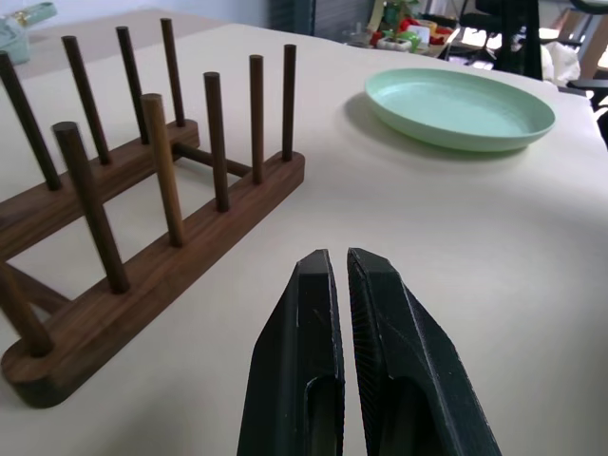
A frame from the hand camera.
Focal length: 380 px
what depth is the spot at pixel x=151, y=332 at about 166 mm
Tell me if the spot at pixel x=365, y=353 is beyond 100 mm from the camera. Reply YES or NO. NO
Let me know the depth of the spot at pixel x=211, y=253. about 200 mm
